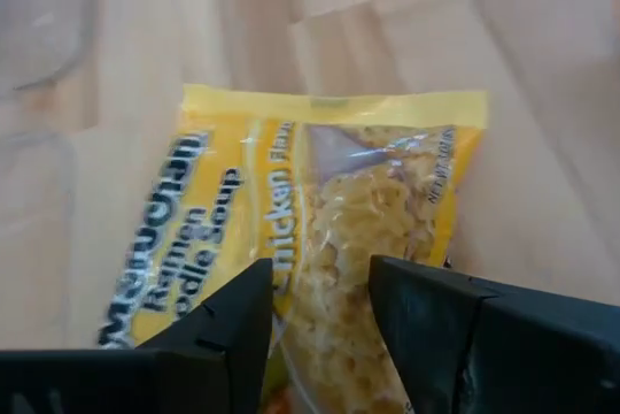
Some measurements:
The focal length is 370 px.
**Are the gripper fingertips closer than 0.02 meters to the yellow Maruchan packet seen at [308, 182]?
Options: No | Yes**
No

